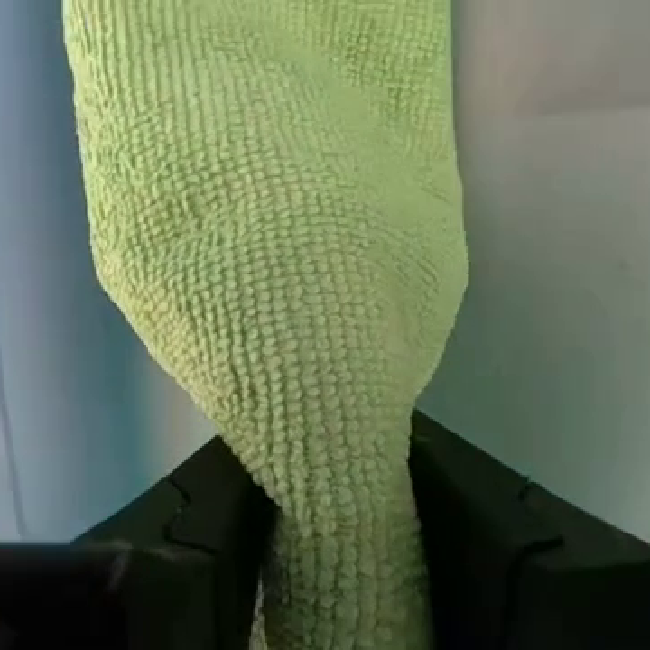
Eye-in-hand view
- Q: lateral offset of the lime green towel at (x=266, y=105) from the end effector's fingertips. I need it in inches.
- left by 0.5 inches
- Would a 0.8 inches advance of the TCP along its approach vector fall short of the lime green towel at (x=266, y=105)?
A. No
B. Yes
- A. No
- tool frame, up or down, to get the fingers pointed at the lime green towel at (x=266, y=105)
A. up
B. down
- A. up
